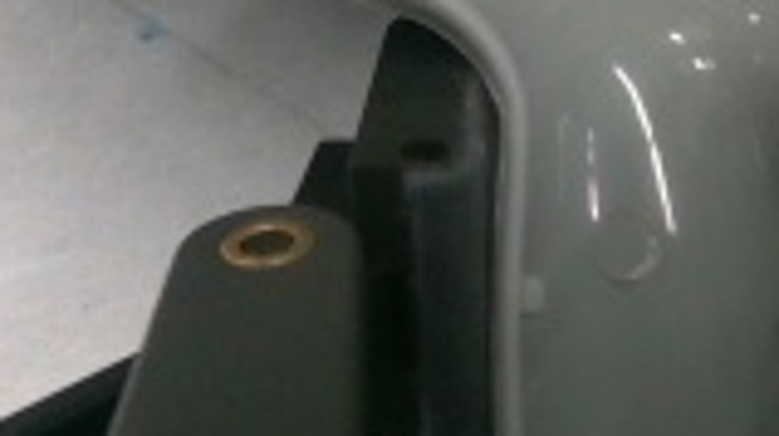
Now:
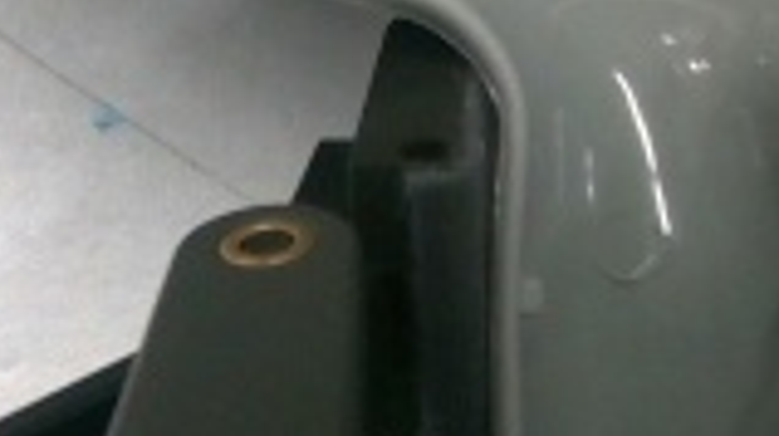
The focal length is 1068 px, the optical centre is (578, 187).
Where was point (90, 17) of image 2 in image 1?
out of view
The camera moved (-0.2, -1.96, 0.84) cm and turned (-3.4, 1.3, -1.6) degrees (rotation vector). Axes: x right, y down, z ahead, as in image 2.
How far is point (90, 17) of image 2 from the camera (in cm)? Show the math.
Same point in image 1: out of view, so can't triangulate
Estimated depth ≈ 11.4 cm
